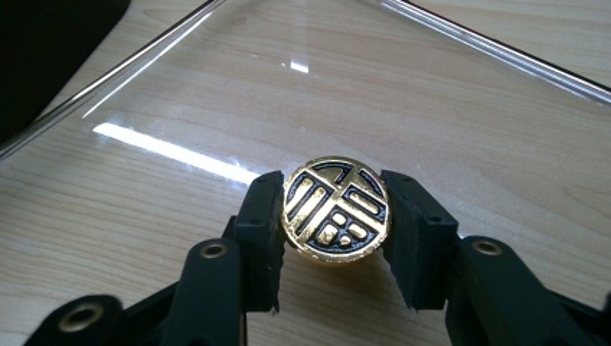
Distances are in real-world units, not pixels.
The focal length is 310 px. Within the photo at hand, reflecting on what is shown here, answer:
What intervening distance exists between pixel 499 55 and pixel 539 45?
22mm

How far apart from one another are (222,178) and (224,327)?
94 mm

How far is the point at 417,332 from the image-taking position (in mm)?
106

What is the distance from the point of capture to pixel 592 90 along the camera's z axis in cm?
14.4

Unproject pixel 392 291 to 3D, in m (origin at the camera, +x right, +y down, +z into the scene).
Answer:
(0.031, 0.043, 0.112)

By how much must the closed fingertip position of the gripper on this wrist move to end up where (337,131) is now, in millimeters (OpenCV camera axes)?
(6, -25, 31)

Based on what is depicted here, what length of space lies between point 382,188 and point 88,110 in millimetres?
153

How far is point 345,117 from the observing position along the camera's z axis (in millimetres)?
146

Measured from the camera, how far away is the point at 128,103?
0.518 ft

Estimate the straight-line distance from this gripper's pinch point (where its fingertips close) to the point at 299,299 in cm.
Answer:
4.1

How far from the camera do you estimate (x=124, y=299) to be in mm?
116

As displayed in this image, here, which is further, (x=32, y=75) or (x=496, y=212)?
(x=32, y=75)

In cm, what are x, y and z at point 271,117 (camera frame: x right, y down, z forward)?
(-1.6, -2.6, 14.9)

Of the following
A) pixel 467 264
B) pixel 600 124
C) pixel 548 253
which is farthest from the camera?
pixel 600 124

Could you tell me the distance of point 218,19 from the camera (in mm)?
182

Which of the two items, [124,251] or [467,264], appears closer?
[467,264]

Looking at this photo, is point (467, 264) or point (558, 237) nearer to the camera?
point (467, 264)

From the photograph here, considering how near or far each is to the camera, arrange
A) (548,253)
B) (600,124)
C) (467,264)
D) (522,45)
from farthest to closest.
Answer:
(522,45) > (600,124) > (548,253) > (467,264)

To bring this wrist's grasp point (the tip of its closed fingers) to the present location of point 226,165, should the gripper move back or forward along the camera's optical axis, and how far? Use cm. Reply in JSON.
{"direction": "forward", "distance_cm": 2.6}

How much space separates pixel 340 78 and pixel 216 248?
0.115 metres

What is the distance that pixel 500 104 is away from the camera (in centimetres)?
14.4

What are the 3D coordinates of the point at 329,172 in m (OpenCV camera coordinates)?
(0.007, 0.000, 0.091)

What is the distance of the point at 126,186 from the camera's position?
13.7 cm

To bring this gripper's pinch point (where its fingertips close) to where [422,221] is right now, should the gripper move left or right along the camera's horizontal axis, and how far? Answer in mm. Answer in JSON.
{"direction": "right", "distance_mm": 18}

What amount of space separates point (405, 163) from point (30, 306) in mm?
157

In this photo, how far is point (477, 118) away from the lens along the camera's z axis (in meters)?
0.141

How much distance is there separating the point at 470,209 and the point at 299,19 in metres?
0.134
